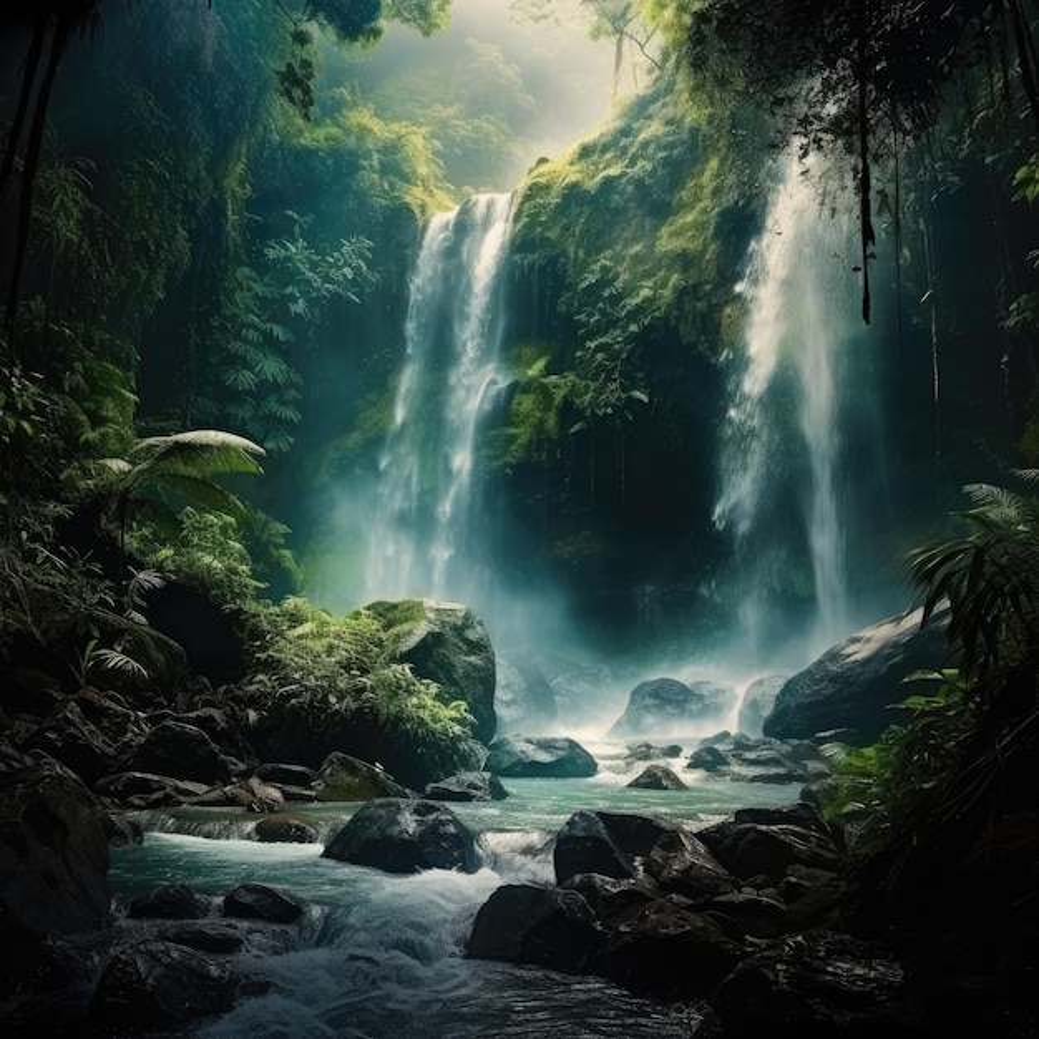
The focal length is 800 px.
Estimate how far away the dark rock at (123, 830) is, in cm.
648.0
